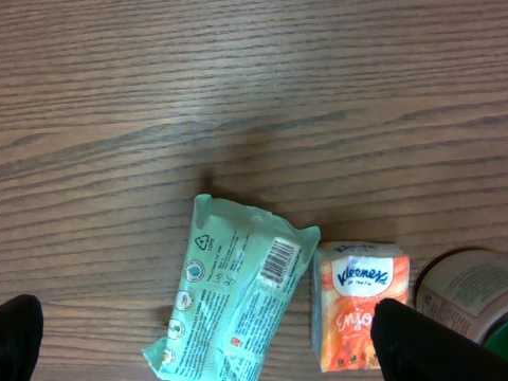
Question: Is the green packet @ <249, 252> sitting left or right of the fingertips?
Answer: right

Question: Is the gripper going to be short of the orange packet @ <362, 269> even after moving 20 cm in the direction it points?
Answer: no

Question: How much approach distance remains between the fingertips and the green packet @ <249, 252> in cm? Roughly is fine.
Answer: 10 cm

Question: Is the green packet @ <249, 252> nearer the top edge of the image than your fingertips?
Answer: yes

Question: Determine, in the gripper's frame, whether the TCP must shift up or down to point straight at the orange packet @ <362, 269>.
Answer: down

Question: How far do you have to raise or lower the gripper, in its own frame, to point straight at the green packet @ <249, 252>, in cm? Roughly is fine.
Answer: 5 cm down

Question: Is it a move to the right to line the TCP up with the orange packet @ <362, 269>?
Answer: yes

